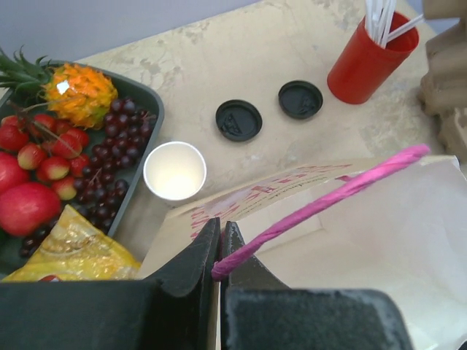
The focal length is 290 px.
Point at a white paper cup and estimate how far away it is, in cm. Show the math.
Location: (174, 170)
Edge pixels: (143, 171), (206, 171)
Size in pixels = 206 - 143 = 63 px
Real size ≈ 8.8 cm
Depth = focal length · real size / size in pixels = 290 · 8.8 / 63 = 40.5 cm
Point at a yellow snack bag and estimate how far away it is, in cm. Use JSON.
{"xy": [76, 253], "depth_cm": 36.7}
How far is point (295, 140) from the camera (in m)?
0.57
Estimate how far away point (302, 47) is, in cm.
66.3
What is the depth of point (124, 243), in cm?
46.5
